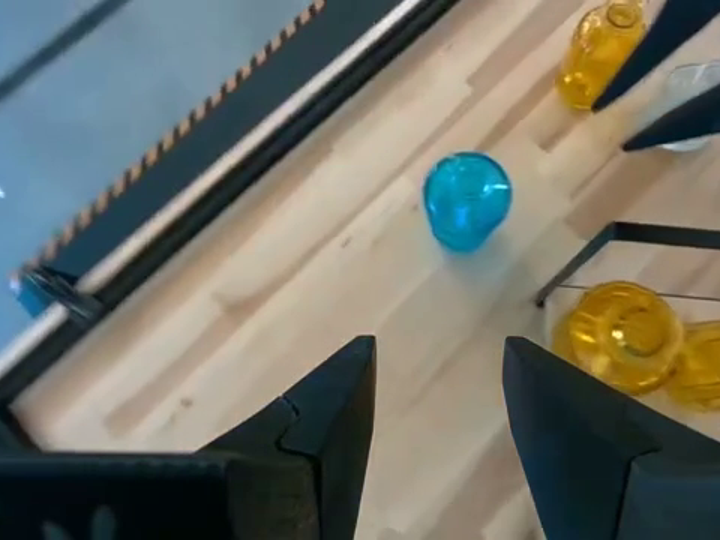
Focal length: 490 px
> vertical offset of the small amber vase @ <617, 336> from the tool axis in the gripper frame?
Down by 8.2 centimetres.
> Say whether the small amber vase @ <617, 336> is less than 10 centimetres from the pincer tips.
No.
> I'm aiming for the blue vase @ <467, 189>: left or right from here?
Right.
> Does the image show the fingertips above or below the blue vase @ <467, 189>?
Below.
